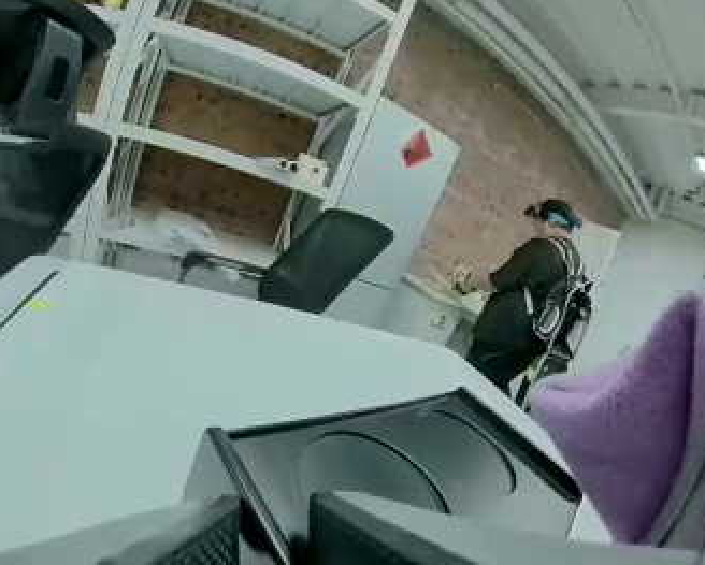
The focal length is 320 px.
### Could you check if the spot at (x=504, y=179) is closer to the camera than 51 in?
No

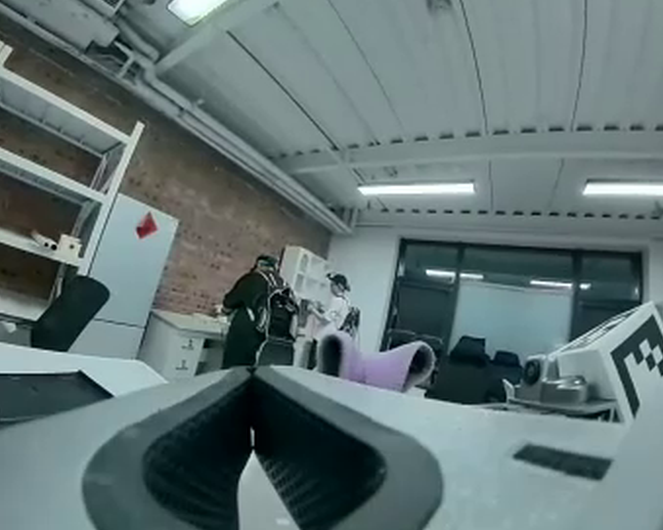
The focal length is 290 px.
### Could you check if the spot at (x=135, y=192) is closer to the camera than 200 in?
Yes

